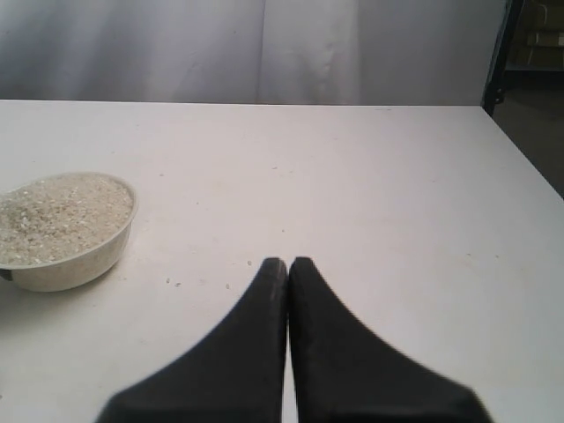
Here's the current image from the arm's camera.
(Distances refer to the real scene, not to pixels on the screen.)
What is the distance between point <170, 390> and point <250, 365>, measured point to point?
Roughly 0.013 m.
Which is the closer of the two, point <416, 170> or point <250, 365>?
Point <250, 365>.
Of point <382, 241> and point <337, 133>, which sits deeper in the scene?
Point <337, 133>.
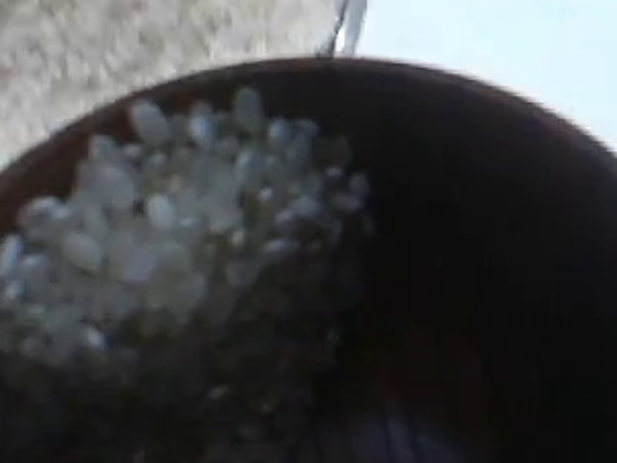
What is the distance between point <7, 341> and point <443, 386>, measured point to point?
Roughly 0.058 m.
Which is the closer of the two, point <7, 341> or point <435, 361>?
Point <7, 341>.
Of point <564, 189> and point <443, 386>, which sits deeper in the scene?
Point <443, 386>.
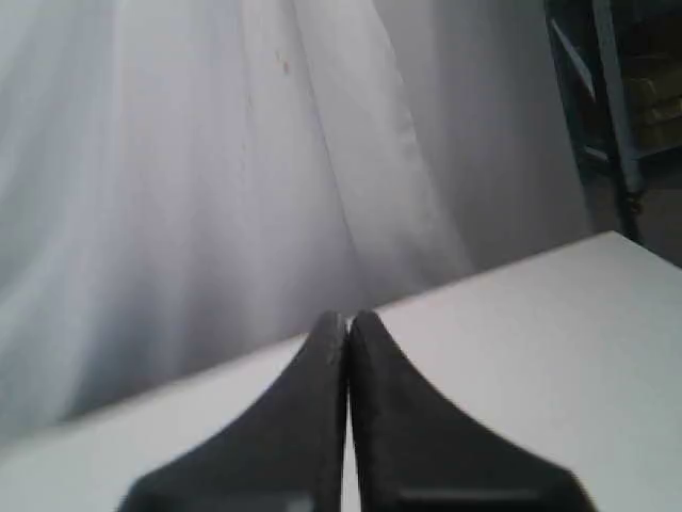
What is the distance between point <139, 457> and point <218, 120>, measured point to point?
Roughly 0.512 m.
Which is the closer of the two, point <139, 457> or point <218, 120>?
Point <139, 457>.
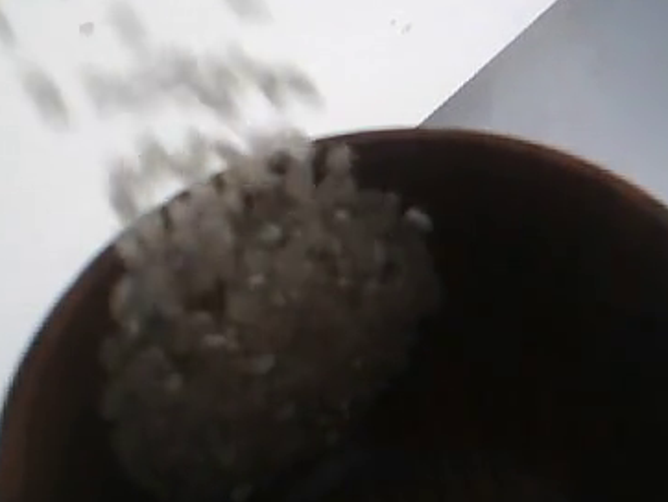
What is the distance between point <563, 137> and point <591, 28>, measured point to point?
Roughly 0.075 m.
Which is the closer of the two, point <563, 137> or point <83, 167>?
Point <83, 167>.
